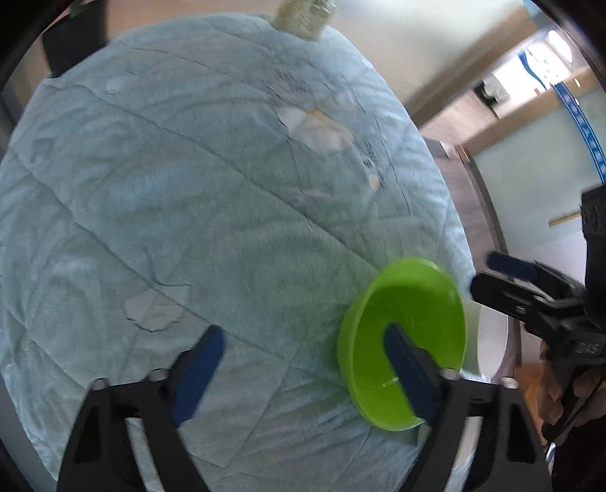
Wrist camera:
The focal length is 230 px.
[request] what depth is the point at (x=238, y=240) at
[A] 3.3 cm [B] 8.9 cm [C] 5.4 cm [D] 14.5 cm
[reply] D
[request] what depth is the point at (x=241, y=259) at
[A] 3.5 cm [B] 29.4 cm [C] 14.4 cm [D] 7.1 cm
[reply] C
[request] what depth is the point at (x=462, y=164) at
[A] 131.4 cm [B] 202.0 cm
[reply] A
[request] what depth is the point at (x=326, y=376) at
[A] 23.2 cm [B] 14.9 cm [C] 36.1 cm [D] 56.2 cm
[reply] B
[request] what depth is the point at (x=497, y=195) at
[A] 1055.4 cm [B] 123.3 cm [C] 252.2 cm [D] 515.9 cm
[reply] B
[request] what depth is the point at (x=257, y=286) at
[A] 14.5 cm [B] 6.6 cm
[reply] A
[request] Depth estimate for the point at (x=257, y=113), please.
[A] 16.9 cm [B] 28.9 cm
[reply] A
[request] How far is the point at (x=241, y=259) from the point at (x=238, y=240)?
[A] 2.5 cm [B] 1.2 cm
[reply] B
